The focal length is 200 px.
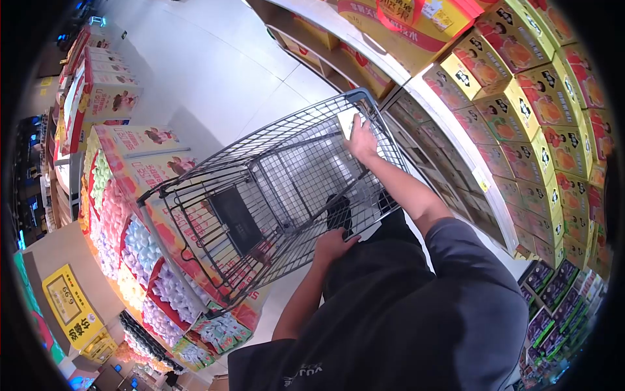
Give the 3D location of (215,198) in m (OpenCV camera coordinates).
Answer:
(-0.383, -0.001, 0.706)

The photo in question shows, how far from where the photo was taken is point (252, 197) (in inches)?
34.74

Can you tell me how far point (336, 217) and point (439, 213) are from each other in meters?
0.514

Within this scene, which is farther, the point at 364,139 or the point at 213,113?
the point at 213,113

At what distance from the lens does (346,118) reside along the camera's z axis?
59.1 cm

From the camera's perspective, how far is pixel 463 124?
43.7 centimetres

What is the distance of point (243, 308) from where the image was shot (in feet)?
2.605

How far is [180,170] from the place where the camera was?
114.6cm

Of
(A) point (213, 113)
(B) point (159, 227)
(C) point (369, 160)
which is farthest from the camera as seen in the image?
(A) point (213, 113)

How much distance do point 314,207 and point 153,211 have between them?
0.830m

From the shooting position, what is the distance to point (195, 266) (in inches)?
30.11

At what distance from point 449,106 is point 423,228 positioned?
14.81 inches

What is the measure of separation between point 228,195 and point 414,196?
0.678 m

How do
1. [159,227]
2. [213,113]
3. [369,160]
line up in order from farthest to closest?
[213,113] > [159,227] > [369,160]

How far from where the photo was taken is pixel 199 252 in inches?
34.15

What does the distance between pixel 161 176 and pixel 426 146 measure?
4.802 ft

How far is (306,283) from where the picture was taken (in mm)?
448

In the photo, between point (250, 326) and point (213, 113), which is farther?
point (213, 113)

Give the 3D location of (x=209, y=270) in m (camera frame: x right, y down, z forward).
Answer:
(-0.506, 0.344, 0.821)

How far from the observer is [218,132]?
1.342m

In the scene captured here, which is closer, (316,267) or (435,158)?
(316,267)

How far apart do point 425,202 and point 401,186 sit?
0.230 feet

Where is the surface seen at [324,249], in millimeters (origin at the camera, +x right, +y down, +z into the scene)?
(27, 135, 527)
